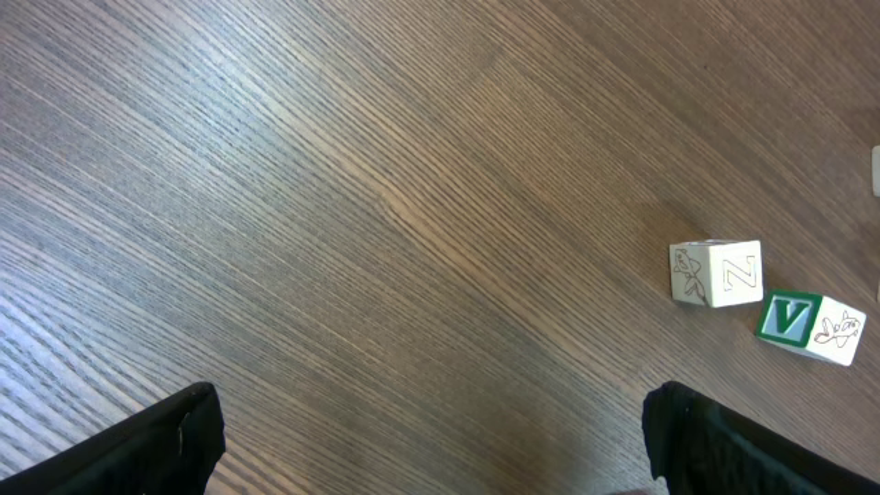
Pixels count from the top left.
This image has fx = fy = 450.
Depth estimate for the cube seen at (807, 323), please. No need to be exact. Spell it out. Twenty-three centimetres
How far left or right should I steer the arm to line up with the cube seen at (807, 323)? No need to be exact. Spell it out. Right nineteen centimetres
